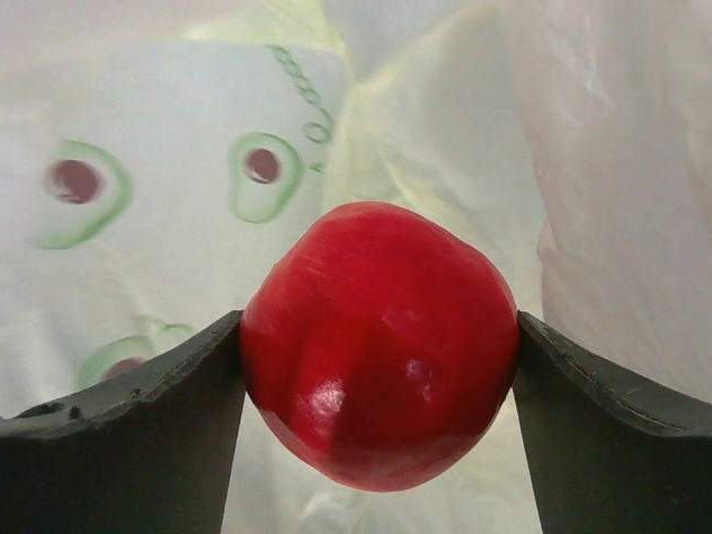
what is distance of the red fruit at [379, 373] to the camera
102 millimeters
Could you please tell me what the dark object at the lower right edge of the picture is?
A gripper finger.
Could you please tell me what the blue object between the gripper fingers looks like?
It's actually red, rounded and shiny.
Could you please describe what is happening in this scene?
Two dark gripper fingers are holding a rounded, shiny object from either side. Behind it is a pale, crinkled, bag-like material, part of which is printed with green and brown shapes that look like avocado halves.
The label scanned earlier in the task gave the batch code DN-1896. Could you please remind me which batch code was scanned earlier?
DN-1896.
